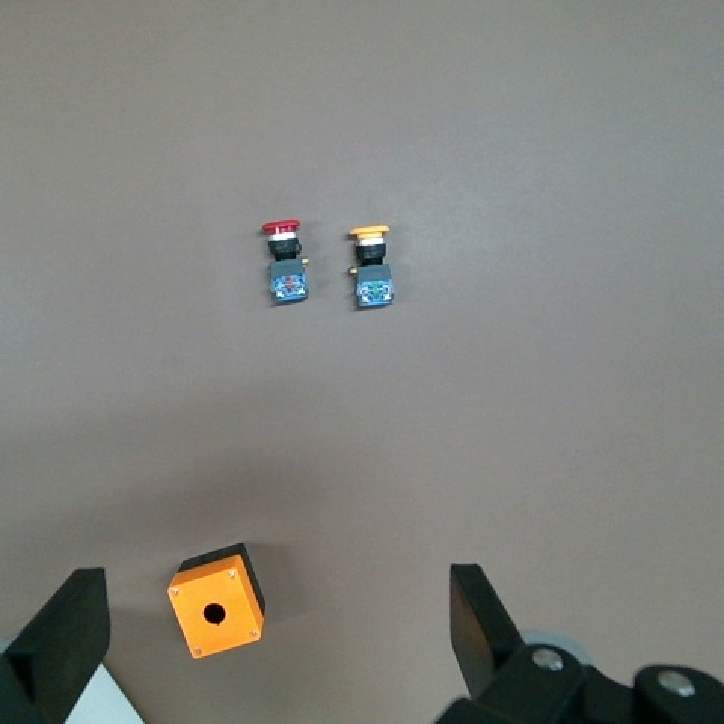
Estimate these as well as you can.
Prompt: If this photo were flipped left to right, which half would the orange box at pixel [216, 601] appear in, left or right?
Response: right

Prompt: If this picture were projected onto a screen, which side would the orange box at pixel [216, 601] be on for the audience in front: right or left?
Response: left

